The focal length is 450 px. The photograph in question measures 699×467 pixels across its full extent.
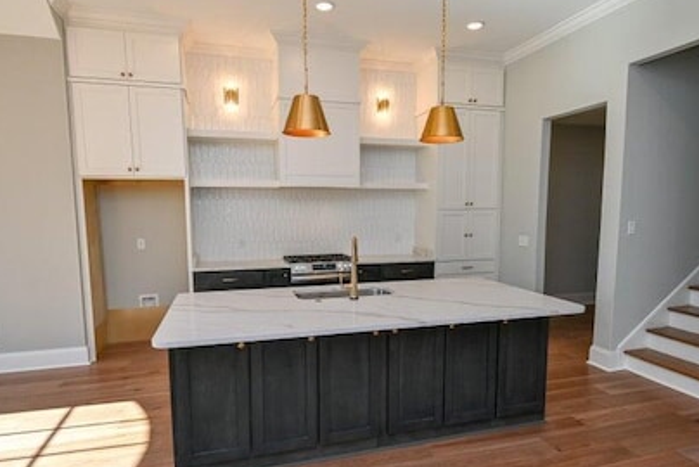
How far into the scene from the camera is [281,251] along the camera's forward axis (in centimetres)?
486

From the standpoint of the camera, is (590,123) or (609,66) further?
(590,123)

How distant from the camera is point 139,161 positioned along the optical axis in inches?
159

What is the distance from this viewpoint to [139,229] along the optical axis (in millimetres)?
4612

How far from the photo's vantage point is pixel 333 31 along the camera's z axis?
14.1 ft

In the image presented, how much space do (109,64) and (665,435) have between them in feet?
16.1

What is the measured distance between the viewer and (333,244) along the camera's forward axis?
5.00 m

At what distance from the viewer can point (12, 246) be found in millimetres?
3747

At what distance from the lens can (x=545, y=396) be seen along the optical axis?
307cm

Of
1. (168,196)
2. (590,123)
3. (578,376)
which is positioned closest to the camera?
(578,376)

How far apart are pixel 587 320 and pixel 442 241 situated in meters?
2.20

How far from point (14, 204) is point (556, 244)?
607cm

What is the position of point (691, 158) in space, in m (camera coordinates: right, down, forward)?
(2.87, -0.62, 3.83)

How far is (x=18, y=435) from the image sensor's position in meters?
2.70

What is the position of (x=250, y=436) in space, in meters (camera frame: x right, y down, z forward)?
(-0.51, 1.05, 2.27)

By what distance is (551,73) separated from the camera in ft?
14.4

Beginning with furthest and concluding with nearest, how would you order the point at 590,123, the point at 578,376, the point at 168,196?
the point at 590,123 > the point at 168,196 > the point at 578,376

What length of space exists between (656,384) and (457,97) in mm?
3203

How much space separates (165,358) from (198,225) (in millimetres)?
1347

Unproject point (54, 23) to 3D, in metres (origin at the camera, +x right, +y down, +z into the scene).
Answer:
(-2.32, -1.63, 3.70)

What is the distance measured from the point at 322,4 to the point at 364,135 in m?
1.47

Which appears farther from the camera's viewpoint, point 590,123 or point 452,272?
point 590,123

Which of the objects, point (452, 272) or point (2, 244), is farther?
point (452, 272)
